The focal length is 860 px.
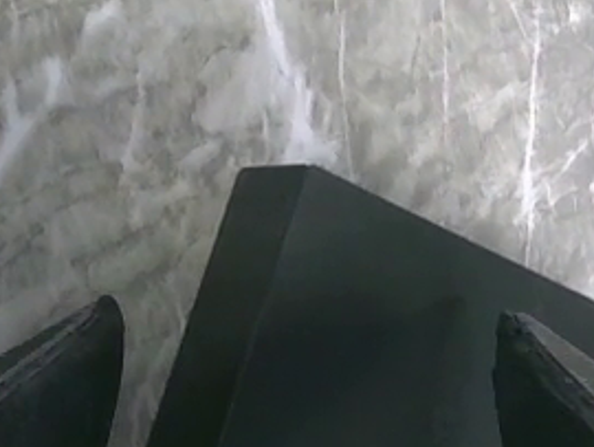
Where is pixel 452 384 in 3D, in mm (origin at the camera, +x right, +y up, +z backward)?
(30, -31, -165)

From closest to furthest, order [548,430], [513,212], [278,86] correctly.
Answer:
[548,430] → [278,86] → [513,212]

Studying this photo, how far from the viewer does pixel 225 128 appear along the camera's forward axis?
0.167 meters

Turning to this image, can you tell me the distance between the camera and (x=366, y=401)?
15.4 centimetres

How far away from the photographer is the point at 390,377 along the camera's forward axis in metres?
0.156

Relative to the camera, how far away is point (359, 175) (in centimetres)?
18.4

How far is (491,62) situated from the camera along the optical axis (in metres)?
0.203

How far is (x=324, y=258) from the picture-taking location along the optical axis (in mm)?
147

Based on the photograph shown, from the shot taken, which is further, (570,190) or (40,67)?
(570,190)

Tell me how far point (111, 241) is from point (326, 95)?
0.054 meters

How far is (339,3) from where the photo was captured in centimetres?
18.0

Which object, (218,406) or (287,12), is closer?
(218,406)

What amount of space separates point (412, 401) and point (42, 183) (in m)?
0.077

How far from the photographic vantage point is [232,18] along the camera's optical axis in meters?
0.167

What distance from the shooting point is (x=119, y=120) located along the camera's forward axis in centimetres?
15.6

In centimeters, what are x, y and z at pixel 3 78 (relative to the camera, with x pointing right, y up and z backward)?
(-4.9, 2.4, -14.5)

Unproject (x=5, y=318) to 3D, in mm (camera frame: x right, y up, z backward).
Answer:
(-49, -16, -147)

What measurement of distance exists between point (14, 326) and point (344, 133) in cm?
7.6

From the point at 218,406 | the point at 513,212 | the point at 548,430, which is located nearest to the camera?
the point at 548,430

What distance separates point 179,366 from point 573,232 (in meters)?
0.113

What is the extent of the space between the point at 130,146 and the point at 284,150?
0.106 ft

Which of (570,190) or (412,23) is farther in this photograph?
(570,190)

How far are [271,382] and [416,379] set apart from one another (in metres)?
0.032
